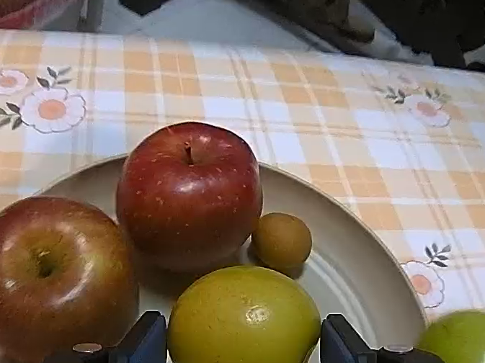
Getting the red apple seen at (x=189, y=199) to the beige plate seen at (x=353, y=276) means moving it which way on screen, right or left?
right
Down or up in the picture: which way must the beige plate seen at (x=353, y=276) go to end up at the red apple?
up
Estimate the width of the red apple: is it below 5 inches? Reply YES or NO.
YES
